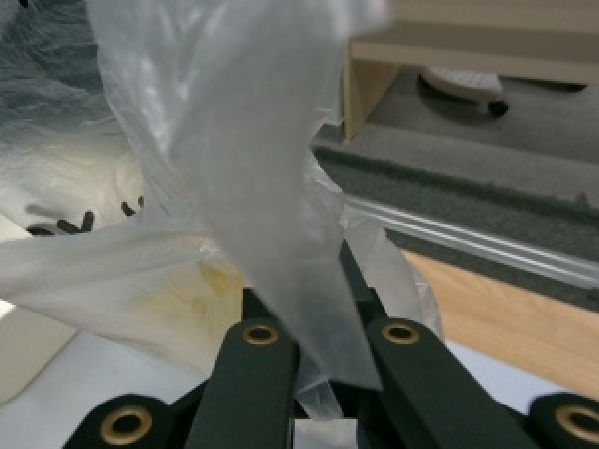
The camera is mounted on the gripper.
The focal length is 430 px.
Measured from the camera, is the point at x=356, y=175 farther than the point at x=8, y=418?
yes
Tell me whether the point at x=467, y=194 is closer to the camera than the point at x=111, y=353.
no
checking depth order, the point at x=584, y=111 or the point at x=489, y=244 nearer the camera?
the point at x=489, y=244
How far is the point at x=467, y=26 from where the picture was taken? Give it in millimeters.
1145 millimetres
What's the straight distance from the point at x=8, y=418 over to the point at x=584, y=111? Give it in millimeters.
1699 millimetres
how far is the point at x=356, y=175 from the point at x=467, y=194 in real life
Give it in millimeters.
326 millimetres
